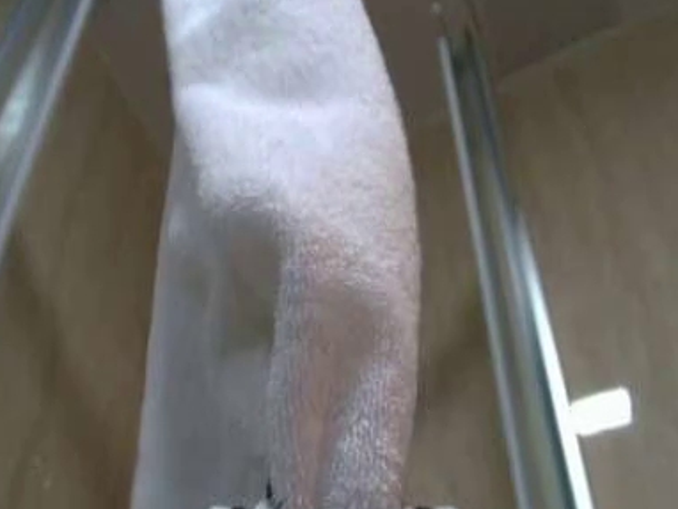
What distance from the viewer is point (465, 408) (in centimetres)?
113.1

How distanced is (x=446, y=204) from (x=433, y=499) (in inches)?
22.19

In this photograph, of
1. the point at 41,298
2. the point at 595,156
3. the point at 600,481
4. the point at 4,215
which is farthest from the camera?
the point at 595,156

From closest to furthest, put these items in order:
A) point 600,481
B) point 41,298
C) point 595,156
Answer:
point 600,481, point 41,298, point 595,156

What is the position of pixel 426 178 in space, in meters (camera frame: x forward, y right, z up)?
(1.491, 0.216, 0.141)

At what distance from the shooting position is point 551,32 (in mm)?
1455

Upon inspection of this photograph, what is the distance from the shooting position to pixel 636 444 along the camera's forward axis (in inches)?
37.25

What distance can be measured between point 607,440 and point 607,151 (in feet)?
1.656

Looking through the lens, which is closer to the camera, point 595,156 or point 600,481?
point 600,481

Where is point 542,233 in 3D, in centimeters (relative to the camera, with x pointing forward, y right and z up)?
(123.6, 41.5, 3.1)

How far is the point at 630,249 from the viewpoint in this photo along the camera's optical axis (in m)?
1.130

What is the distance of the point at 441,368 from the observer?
120.0 centimetres

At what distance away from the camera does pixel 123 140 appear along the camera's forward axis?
4.761 ft

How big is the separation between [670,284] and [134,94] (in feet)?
4.096

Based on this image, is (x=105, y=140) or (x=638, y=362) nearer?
(x=638, y=362)

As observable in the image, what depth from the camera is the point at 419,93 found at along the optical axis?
1544 millimetres

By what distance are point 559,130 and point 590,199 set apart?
0.184m

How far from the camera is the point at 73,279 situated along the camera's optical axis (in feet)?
3.873

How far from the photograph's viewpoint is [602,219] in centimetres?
119.1

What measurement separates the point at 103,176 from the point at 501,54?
989 mm

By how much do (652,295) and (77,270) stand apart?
1118mm

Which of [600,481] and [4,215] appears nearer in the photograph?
[4,215]

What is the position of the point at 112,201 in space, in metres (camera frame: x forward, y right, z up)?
(1.354, -0.542, 0.096)
